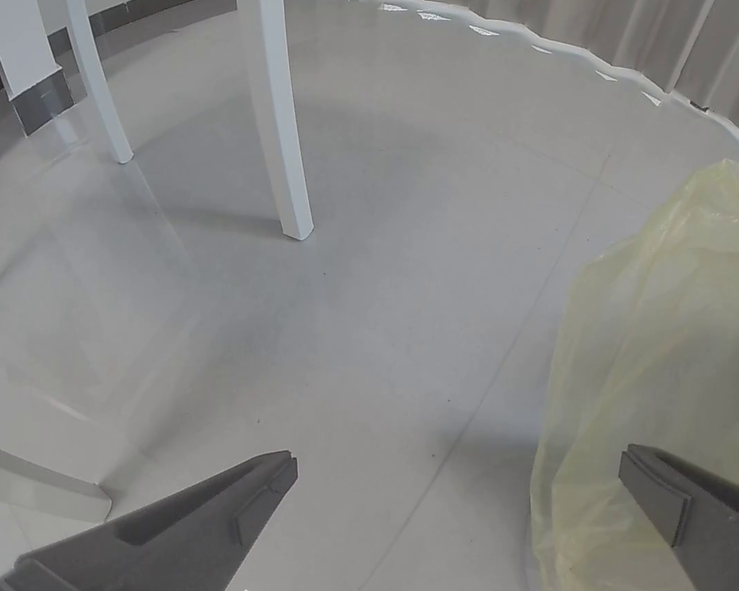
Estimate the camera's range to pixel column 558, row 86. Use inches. 28.0
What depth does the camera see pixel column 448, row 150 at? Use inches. 20.3
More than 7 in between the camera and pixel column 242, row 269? yes
